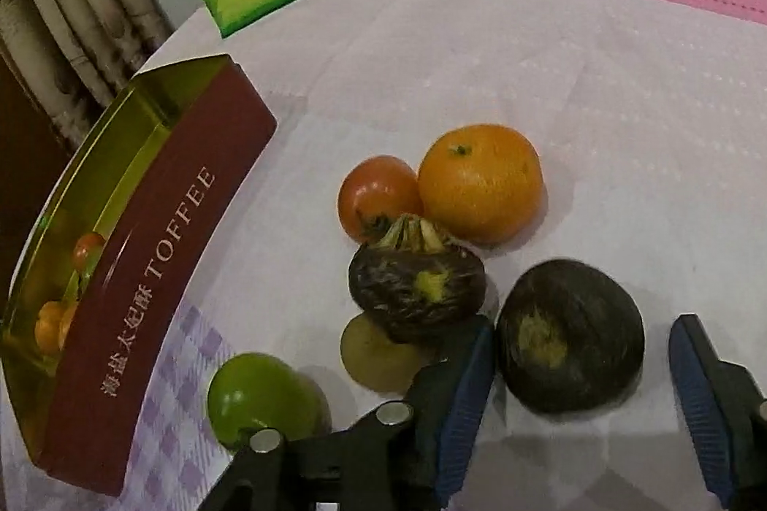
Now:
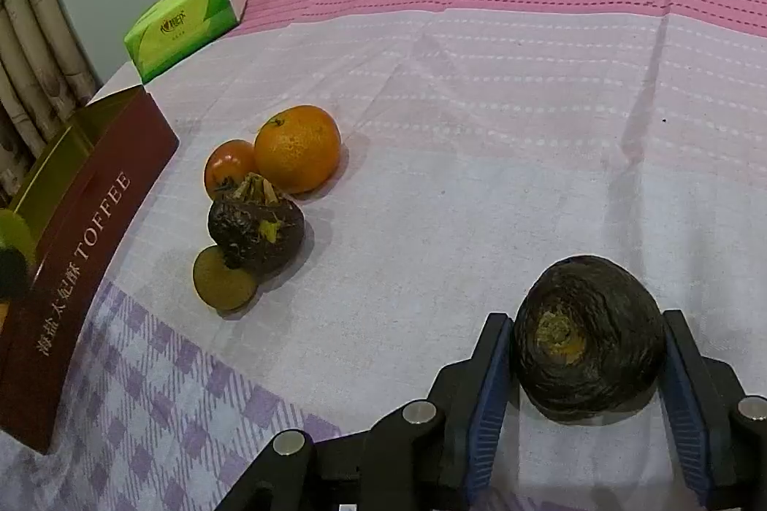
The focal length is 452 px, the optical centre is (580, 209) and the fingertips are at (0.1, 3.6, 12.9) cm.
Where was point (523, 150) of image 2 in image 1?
out of view
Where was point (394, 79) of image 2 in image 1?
[586, 84]
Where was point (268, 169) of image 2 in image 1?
[447, 214]
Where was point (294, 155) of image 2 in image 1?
[491, 203]
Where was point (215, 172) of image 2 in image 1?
[358, 205]
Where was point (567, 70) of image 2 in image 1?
out of view
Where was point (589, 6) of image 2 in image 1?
out of view
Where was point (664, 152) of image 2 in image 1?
out of view
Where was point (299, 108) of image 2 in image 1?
[488, 129]
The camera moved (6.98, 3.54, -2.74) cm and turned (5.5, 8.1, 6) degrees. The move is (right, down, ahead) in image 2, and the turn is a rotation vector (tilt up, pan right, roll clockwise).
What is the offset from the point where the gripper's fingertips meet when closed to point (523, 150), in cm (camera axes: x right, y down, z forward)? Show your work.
In image 1: out of view, so can't triangulate
Depth ≈ 17.7 cm
Right of the camera = (x - centre x) * depth / focal length = (523 - 580) * 17.7 / 452 = -2.2 cm
Down from the camera = (y - centre y) * depth / focal length = (150 - 209) * 17.7 / 452 = -2.3 cm
From the fingertips = (right, down, depth) - fingertips = (-2.2, -2.3, 17.7) - (0.1, 3.6, 12.9) = (-2.3, -5.9, 4.8) cm
Between the fingers? no
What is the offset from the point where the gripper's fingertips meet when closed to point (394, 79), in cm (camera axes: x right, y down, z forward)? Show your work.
In image 1: (586, 84)
Lens distortion: too large to triangulate
Depth ≈ 21.9 cm
Right of the camera ≈ -9.9 cm
Down from the camera ≈ -7.0 cm
From the fingertips = (right, down, depth) - fingertips = (-9.9, -7.0, 21.9) - (0.1, 3.6, 12.9) = (-10.0, -10.6, 9.0) cm
Between the fingers? no
